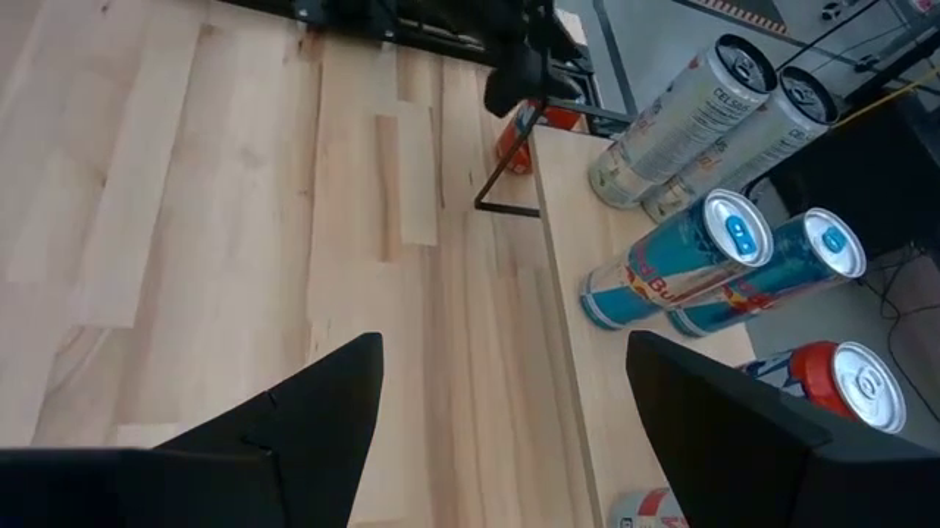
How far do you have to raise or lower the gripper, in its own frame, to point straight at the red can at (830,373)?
You'd move 102 mm down.

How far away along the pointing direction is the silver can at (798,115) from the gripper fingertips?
Approx. 253 mm.

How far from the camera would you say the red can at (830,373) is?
The depth is 281 mm.

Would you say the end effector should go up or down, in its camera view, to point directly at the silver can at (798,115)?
Nudge it up.

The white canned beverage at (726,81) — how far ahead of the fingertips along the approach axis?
250 mm from the fingertips.

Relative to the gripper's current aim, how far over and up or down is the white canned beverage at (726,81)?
Shift 166 mm right and 62 mm up.

